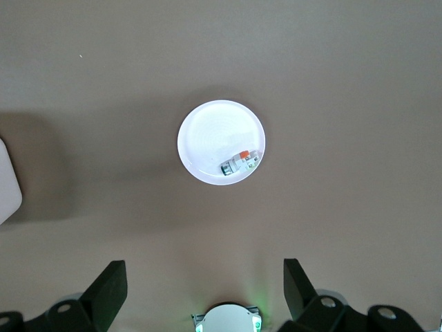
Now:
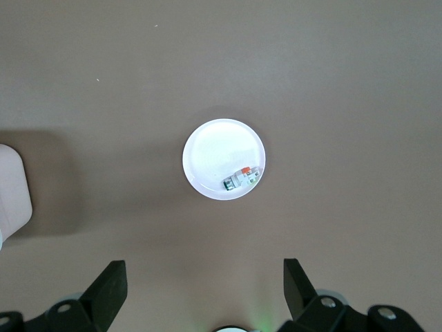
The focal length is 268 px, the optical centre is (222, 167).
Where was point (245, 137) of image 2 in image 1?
[244, 120]
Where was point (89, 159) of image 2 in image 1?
[78, 143]
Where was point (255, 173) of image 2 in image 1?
[254, 158]
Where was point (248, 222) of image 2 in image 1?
[246, 206]
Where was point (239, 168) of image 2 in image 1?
[238, 152]
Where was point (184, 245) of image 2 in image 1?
[181, 229]
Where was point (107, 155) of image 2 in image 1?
[97, 139]
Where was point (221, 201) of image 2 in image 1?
[218, 186]
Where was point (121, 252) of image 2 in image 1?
[118, 235]
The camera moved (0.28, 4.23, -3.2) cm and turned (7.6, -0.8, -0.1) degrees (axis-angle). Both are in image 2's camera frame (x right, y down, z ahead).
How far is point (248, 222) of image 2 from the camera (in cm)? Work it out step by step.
Same point in image 1: (246, 206)
Lens distortion: small
Without the rotation = (246, 206) rotated by (-7.6, 0.8, 0.1) degrees = (250, 243)
Parallax in y = 243 − 222 = 21 px
Pixels from centre = 243 − 167 = 76 px
Depth = (focal length × move down − pixels from centre × move ahead) / parallax = (268 × 4.23 − 76 × (-3.2)) / 21 = (1133.64 − (-243.2)) / 21 = 1376.84 / 21 = 65.6 cm
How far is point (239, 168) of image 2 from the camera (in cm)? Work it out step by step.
Same point in image 1: (238, 152)
Lens distortion: small
Without the rotation = (238, 152) rotated by (-7.6, 0.8, 0.1) degrees = (242, 188)
Parallax in y = 188 − 168 = 20 px
Pixels from centre = 188 − 167 = 21 px
Depth = (focal length × move down − pixels from centre × move ahead) / parallax = (268 × 4.23 − 21 × (-3.2)) / 20 = (1133.64 − (-67.2)) / 20 = 1200.84 / 20 = 60.0 cm
